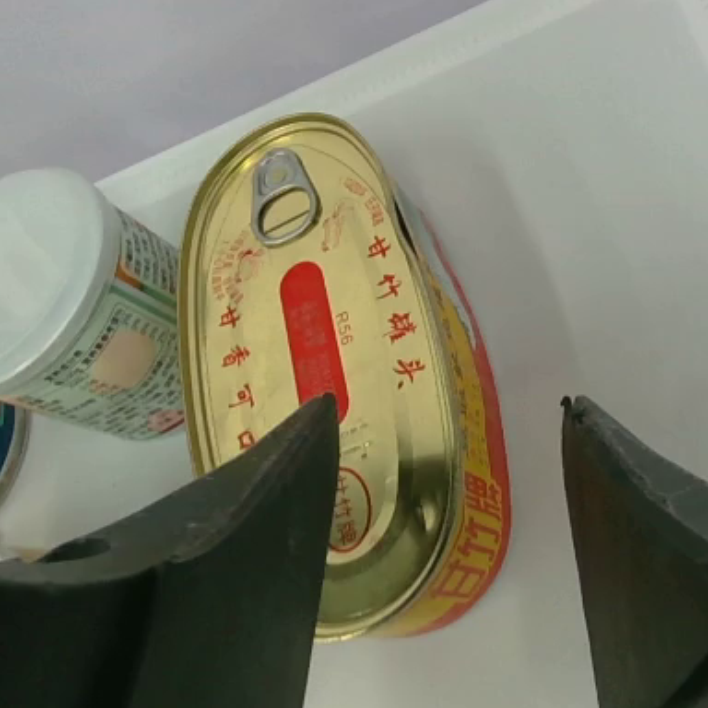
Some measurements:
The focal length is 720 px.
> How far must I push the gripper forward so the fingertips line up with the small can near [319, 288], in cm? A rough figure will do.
5
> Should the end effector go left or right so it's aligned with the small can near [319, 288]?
left
